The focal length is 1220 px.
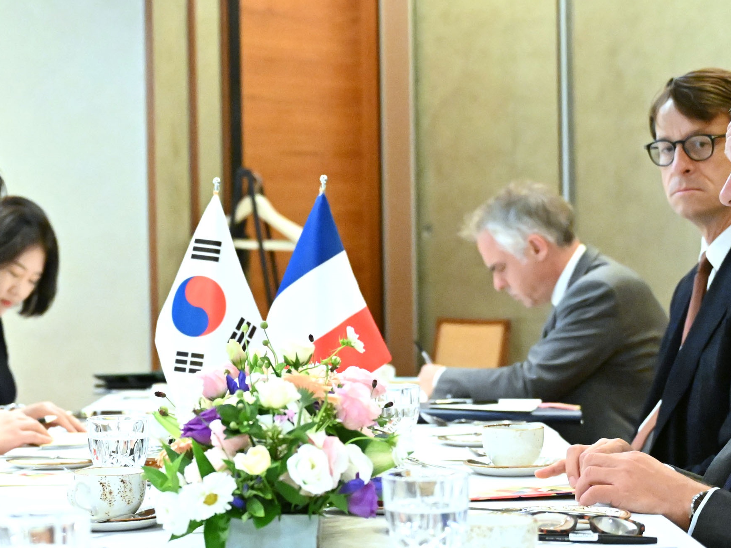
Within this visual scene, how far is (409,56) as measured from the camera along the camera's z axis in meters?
7.10

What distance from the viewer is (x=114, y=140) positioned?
596cm

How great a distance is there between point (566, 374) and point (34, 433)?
74.1 inches

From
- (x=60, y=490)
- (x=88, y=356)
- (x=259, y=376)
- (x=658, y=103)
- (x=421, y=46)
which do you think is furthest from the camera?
(x=421, y=46)

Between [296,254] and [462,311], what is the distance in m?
4.46

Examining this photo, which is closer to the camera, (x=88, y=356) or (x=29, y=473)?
(x=29, y=473)

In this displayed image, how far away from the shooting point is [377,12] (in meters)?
7.18

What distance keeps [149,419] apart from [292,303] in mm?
588

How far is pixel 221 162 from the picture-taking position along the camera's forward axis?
6.77m

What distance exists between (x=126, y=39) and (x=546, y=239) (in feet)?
8.57

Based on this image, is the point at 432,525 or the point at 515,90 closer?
the point at 432,525

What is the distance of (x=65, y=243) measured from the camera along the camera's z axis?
19.3ft

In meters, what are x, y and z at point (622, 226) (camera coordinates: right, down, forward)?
(1.26, -0.23, 6.19)

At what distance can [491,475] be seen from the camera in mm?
2308

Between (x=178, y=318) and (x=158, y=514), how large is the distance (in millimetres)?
819

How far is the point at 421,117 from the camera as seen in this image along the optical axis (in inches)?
282

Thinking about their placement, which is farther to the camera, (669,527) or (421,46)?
(421,46)

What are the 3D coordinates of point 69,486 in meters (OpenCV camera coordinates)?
(-0.49, 0.35, 1.97)

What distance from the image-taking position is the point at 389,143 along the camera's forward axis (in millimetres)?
7126

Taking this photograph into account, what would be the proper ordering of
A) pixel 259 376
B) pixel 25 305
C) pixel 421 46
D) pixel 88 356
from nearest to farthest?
pixel 259 376 < pixel 25 305 < pixel 88 356 < pixel 421 46

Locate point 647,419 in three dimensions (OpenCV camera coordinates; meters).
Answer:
(0.73, 0.38, 3.23)

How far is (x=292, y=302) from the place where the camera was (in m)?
2.56

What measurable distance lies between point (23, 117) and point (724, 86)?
11.6 ft
